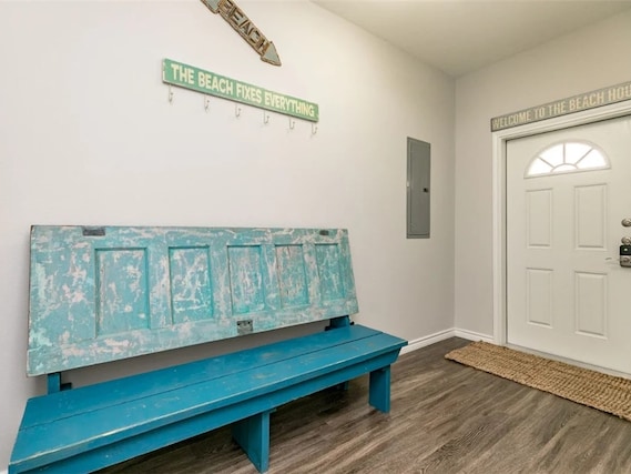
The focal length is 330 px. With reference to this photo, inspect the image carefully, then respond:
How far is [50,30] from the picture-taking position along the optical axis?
4.91ft

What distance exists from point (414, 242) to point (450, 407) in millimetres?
1478

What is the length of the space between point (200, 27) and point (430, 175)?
242cm

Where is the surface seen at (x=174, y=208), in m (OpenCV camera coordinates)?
(-0.79, -0.16, 1.84)

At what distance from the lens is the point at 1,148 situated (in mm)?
1400

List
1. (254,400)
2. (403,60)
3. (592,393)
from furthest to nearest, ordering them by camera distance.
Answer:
(403,60), (592,393), (254,400)

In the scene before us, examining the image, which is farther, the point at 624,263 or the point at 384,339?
the point at 624,263

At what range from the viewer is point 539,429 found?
199cm

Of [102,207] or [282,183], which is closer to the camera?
[102,207]

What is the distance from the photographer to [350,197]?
2710mm

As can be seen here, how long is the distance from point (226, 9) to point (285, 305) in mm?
1852

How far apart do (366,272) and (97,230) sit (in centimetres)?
197

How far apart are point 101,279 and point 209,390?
0.72 meters

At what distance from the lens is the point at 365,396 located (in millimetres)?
2282

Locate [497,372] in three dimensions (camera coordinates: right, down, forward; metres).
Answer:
(1.45, 1.08, 2.72)

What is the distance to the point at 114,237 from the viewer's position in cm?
156

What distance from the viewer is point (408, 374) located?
8.68 ft

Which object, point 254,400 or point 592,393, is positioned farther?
point 592,393

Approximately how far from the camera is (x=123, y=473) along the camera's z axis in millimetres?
1518

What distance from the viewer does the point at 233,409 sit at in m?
1.41

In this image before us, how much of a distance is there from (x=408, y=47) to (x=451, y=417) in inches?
118

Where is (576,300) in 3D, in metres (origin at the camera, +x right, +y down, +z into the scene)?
(2.22, 0.54, 2.93)

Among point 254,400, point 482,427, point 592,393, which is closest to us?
point 254,400
